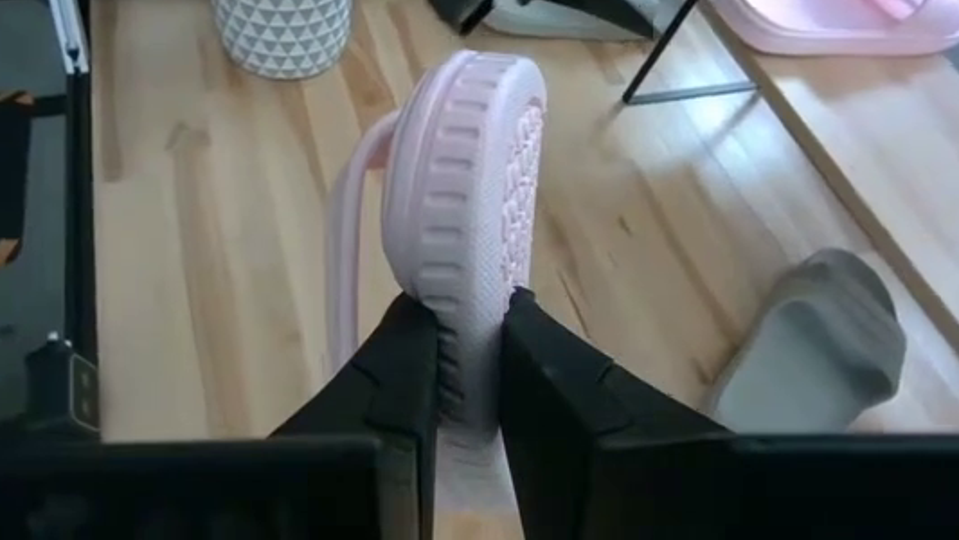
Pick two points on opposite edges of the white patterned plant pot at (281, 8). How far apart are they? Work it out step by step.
Physical size ≈ 12.4 cm
Opposite edges: (212, 2), (350, 10)
Size in pixels = √((350 − 212)² + (10 − 2)²) = 138 px
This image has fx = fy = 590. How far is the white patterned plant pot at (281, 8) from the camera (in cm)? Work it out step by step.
Depth = focal length × physical size ÷ size in pixels = 590 × 12.4 ÷ 138 = 53.0 cm
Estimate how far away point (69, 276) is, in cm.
44.0
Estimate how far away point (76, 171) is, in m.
0.491
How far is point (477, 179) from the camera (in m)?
0.093
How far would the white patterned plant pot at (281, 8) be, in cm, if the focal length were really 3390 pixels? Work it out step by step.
Depth = focal length × physical size ÷ size in pixels = 3390 × 12.4 ÷ 138 = 304.6 cm
